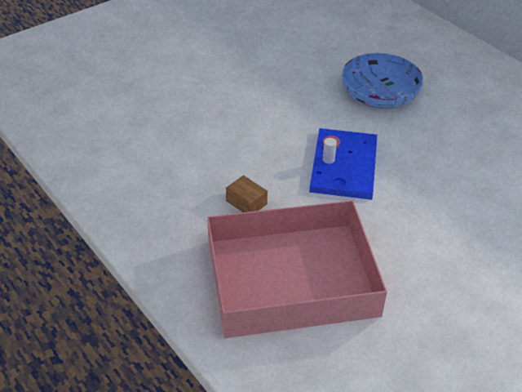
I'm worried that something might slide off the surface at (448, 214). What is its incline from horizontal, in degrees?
0 deg.
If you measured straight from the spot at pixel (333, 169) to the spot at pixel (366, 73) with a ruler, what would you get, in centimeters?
32 centimetres.
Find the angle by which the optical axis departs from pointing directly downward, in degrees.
46 deg.
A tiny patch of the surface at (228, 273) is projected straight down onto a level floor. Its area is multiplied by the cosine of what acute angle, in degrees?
0 deg.
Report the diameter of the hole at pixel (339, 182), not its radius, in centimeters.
2 centimetres.
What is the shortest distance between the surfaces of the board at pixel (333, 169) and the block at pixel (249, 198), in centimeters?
8 centimetres.
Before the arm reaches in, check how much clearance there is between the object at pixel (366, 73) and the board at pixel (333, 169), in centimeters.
8 centimetres.
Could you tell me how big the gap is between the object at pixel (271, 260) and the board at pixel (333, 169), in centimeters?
7 centimetres.
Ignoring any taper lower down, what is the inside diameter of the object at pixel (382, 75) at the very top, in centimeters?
16 centimetres.
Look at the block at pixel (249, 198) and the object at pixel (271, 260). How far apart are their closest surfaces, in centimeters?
4 centimetres.
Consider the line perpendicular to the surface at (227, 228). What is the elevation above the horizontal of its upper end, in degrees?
0 deg.
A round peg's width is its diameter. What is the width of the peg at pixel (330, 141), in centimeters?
2 centimetres.
